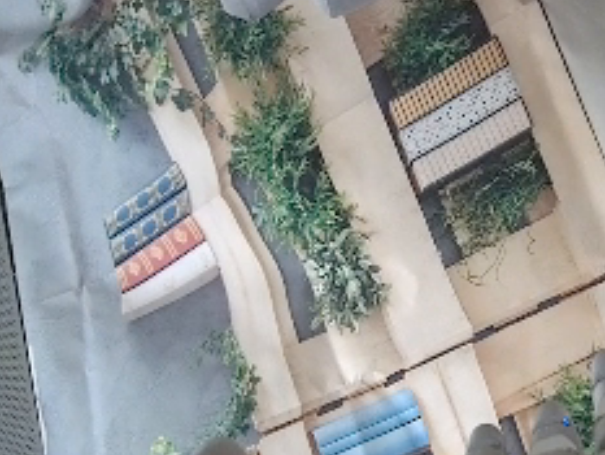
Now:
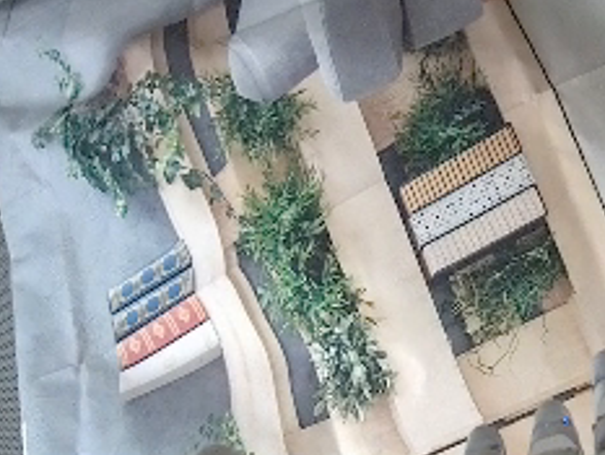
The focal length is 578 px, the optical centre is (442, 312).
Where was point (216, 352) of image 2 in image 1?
[215, 272]
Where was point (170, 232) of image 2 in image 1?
[162, 154]
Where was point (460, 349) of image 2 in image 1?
[450, 261]
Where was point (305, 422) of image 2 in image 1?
[302, 336]
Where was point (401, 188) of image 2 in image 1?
[390, 104]
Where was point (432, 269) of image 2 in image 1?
[422, 183]
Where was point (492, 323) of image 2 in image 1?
[480, 235]
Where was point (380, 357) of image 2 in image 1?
[373, 271]
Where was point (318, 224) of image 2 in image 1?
[309, 142]
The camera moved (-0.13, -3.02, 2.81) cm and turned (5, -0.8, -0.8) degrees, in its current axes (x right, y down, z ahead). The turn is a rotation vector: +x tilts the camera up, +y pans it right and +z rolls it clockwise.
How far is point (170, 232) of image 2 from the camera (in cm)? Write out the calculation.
Same point in image 1: (162, 154)
Lens distortion: small, but non-square pixels can throw off triangulation
Depth by eye ≈ 71.4 cm
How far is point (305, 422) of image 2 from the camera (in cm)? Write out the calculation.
Same point in image 1: (302, 336)
Lens distortion: small, but non-square pixels can throw off triangulation
Depth by eye ≈ 63.9 cm
